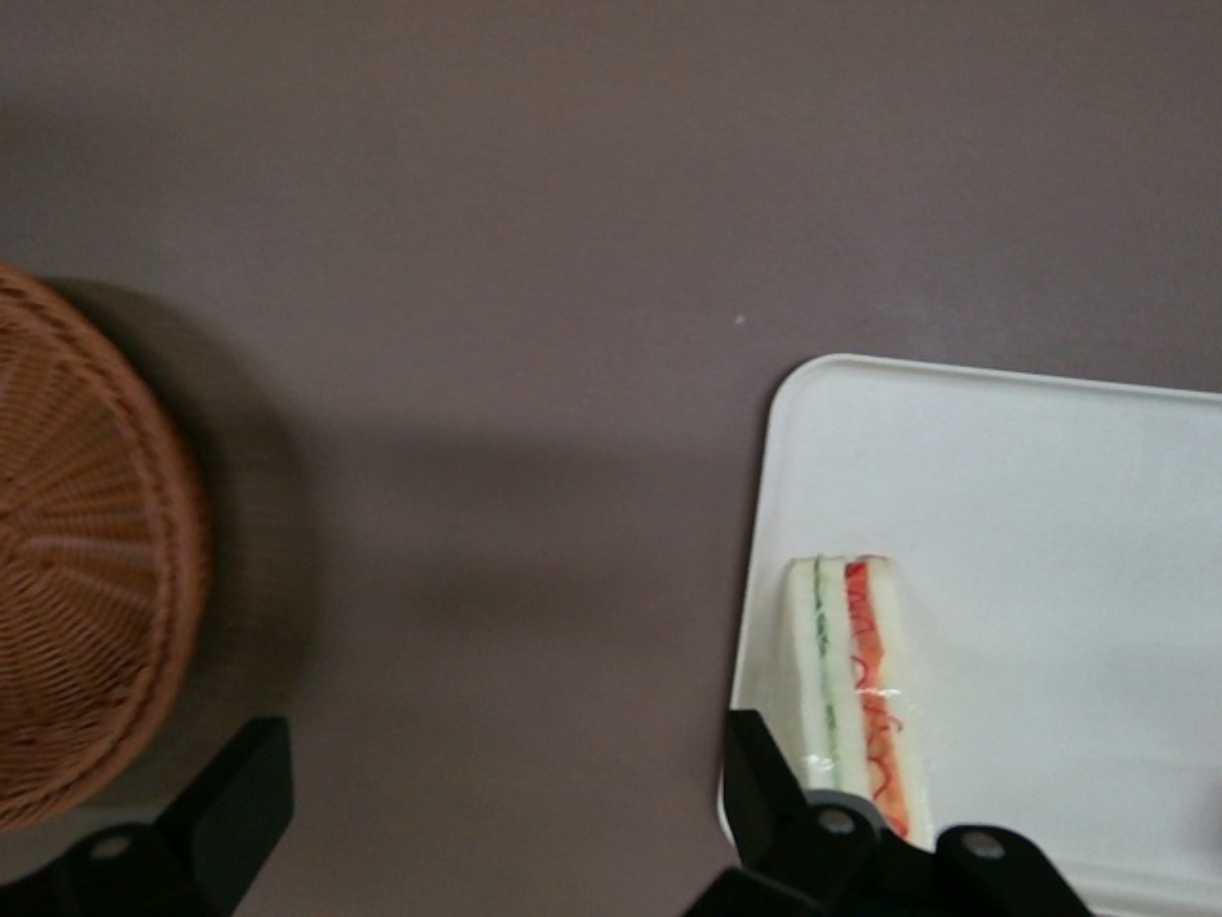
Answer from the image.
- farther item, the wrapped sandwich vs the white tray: the white tray
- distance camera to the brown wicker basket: 39.2 centimetres
